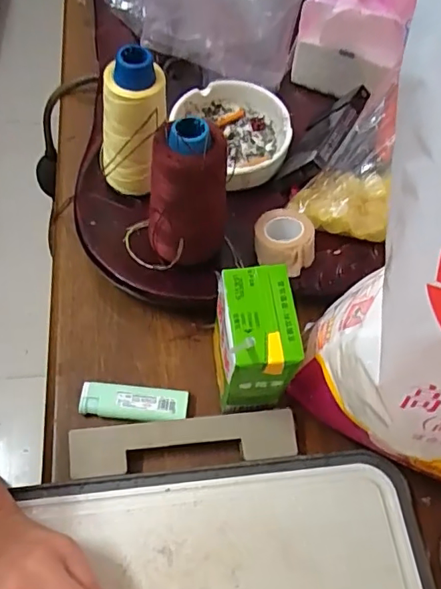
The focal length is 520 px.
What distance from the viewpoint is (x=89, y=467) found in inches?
13.43

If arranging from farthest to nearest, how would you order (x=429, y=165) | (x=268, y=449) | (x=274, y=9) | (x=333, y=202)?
(x=274, y=9) > (x=333, y=202) > (x=268, y=449) > (x=429, y=165)

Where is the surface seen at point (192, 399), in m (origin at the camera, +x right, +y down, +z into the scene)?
(-0.021, 0.080, 0.388)

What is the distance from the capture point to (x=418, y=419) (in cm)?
26.0

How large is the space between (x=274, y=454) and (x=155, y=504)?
8.8 cm

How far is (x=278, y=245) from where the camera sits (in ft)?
1.260

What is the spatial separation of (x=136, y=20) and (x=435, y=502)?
483 mm

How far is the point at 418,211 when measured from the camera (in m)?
0.200

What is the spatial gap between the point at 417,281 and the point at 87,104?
44.2cm

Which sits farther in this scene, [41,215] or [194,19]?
[41,215]

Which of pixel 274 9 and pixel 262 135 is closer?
pixel 262 135

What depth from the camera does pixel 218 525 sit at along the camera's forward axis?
0.332 metres

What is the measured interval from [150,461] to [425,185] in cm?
25.1

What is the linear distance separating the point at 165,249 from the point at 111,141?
0.296ft

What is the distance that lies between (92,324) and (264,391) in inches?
6.27

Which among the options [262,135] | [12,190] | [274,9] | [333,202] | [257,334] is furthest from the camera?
[12,190]

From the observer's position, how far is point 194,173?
31.7cm

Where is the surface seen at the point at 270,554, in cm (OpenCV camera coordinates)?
(3.2, 16.6, 32.4)

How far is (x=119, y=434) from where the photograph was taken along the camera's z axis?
0.351 meters

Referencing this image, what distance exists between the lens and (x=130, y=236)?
414mm

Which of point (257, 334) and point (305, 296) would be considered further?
point (305, 296)

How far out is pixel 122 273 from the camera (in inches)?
15.52

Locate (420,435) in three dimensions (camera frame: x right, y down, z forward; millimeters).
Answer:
(104, 73, 270)
